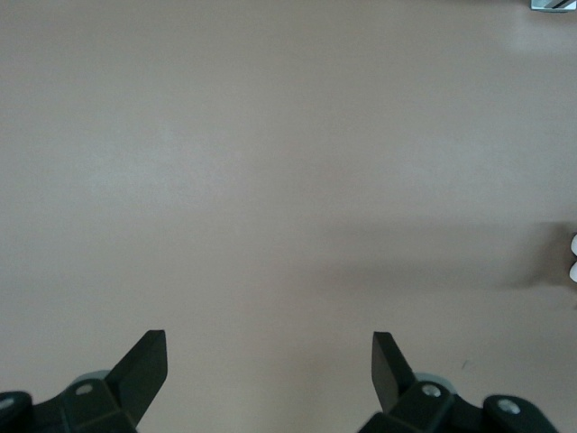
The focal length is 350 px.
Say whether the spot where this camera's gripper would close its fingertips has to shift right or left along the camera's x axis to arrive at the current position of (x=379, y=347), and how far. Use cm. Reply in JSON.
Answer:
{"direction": "right", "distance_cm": 4.5}

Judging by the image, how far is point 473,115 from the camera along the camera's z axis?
61.7 centimetres

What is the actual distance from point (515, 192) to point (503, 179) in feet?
0.11

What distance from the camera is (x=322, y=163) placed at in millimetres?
610

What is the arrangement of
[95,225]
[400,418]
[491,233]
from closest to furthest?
[400,418]
[95,225]
[491,233]

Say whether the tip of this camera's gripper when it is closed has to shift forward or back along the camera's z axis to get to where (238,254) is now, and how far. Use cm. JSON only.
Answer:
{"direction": "forward", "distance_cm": 45.0}

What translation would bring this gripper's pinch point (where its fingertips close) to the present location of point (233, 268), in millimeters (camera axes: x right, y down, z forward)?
(-92, 22, 451)

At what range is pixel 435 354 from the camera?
648 mm

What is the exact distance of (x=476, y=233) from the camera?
63.4cm

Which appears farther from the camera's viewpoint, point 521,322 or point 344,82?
point 521,322

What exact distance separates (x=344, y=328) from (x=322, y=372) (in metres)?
0.09

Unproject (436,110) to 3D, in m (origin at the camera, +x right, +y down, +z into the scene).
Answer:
(0.257, -0.194, 0.613)

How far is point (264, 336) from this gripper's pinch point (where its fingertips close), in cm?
48.8

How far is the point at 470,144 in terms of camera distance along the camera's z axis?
2.037ft

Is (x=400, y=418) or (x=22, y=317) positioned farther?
(x=22, y=317)

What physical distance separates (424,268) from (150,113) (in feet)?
1.81

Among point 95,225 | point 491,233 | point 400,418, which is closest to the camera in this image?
point 400,418

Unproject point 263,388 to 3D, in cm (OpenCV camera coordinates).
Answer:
(-5.0, 30.7, 63.5)

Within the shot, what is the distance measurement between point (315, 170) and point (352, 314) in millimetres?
267

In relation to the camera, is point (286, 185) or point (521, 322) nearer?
point (286, 185)

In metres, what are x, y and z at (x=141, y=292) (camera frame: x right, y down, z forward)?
(-0.262, 0.127, 0.610)

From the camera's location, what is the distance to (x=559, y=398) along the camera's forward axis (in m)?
0.67

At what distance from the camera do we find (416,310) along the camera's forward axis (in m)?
0.64

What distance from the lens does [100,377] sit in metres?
0.12

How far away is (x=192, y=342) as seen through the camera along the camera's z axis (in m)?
0.62

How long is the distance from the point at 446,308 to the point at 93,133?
69.5 centimetres

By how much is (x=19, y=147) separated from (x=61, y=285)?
0.796ft
